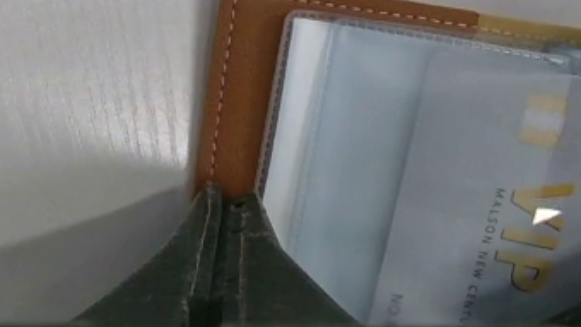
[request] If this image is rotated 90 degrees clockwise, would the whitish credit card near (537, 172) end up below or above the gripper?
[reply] below
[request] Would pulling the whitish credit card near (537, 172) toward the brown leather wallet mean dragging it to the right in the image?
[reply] no
